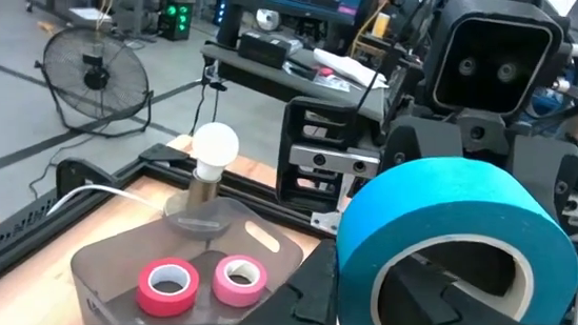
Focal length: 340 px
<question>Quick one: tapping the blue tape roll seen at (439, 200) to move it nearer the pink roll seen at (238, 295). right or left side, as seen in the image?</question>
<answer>right</answer>
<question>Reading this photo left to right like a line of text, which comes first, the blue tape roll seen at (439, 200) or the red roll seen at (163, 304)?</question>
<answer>the red roll</answer>
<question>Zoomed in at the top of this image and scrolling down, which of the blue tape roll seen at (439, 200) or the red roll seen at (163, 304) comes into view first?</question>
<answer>the blue tape roll</answer>
